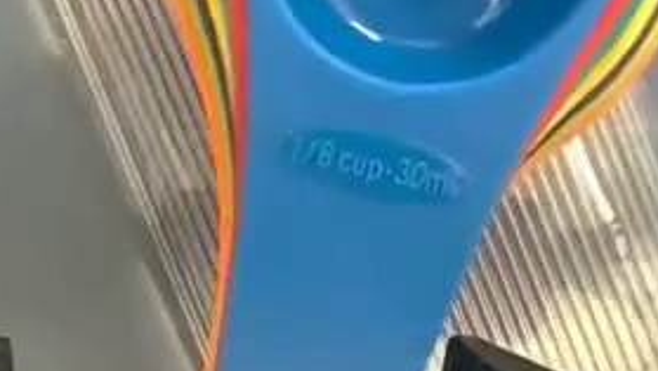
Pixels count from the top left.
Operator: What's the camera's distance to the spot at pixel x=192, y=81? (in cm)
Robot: It's 17.0 cm away.
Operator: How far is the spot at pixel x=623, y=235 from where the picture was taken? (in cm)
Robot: Depth: 18.0 cm.
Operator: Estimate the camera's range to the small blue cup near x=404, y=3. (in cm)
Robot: It's roughly 10.4 cm from the lens.
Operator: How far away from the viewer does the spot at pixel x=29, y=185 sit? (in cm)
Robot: It's 16.9 cm away.
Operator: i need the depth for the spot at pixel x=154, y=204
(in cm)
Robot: Depth: 17.2 cm.
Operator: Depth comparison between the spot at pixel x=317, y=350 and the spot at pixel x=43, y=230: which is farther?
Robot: That's the spot at pixel x=43, y=230.
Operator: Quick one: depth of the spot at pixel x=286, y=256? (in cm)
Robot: 11.0 cm, roughly.
